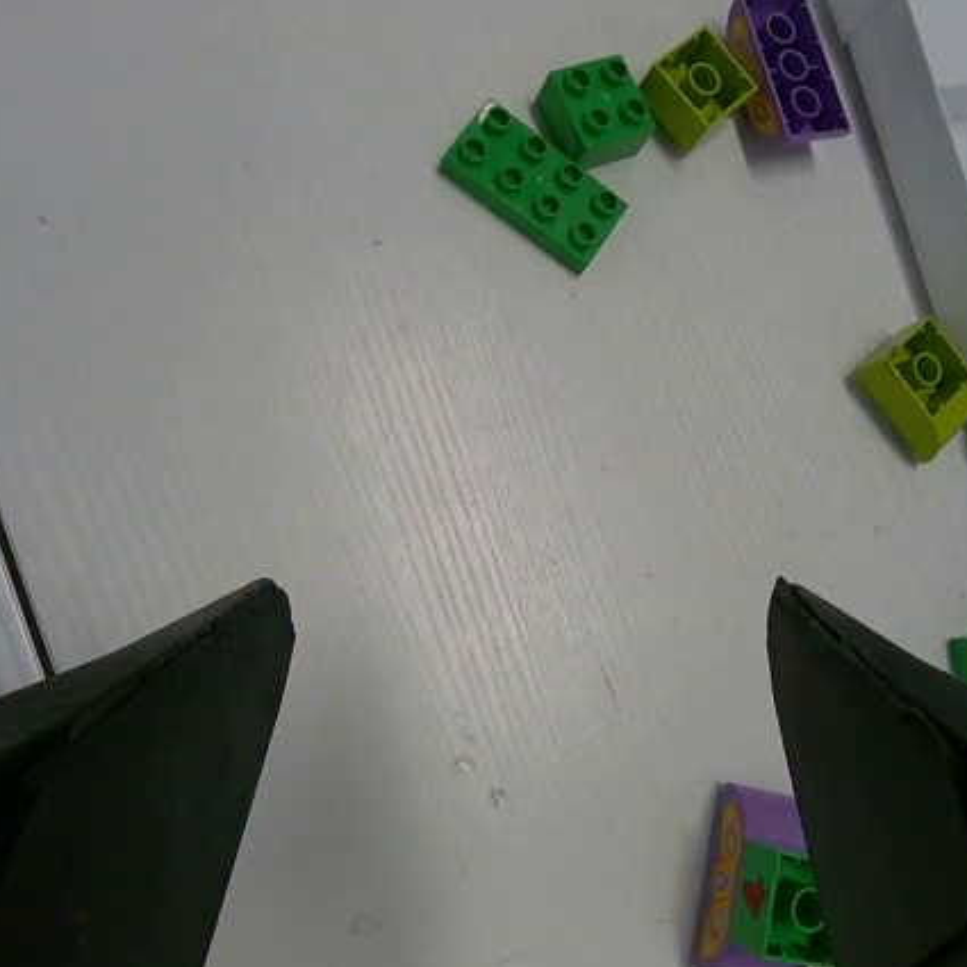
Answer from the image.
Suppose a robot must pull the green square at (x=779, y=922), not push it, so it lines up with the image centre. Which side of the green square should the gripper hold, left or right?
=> left
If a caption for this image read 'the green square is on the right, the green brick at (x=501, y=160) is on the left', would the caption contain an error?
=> no
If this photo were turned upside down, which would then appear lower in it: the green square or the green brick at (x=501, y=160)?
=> the green brick
